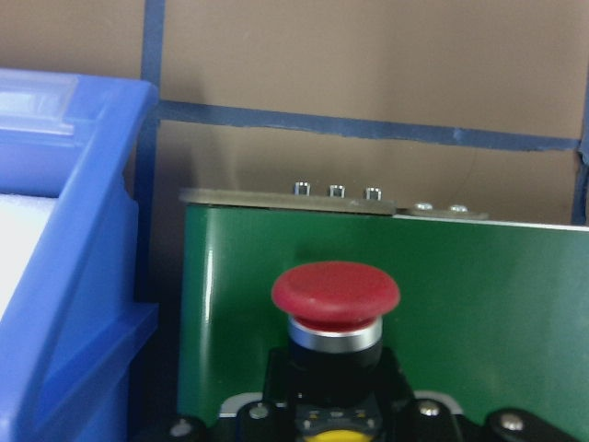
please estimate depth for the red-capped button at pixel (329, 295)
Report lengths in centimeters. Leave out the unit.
13.3
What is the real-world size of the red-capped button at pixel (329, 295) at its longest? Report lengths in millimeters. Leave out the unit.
41
